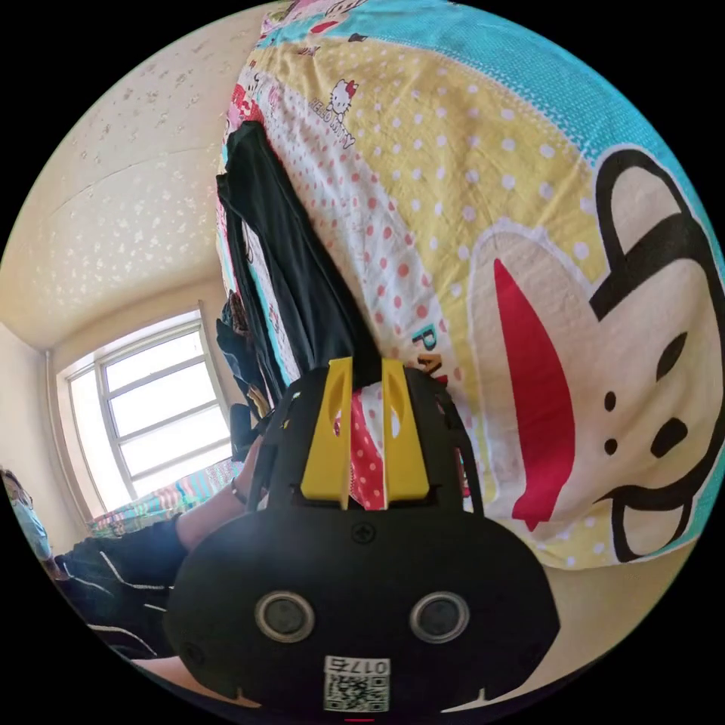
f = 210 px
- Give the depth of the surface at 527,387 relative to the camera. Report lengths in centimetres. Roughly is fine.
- 7 cm
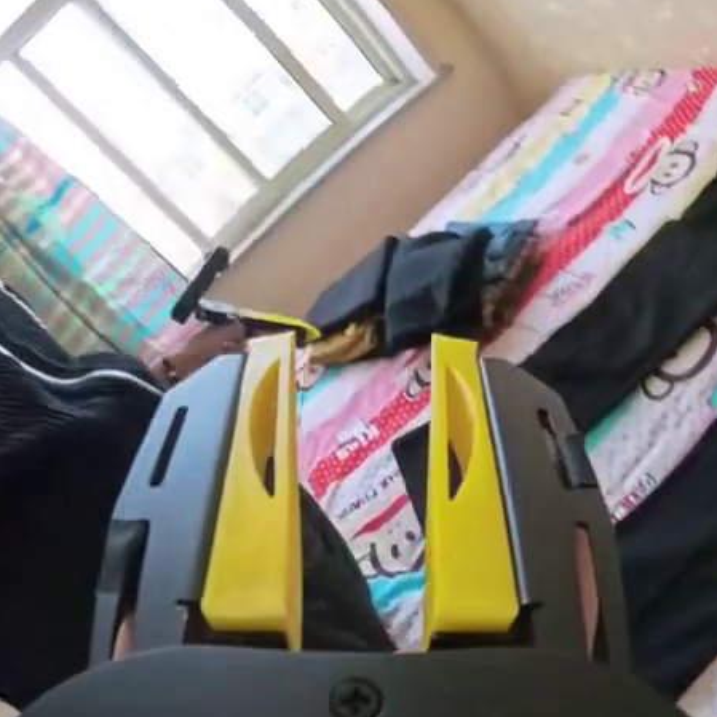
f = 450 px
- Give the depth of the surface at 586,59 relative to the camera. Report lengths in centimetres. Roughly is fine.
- 115 cm
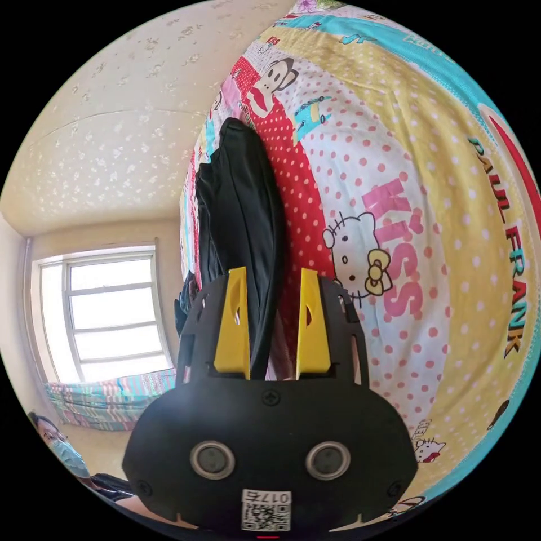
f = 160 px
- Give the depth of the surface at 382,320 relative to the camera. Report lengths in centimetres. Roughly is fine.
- 10 cm
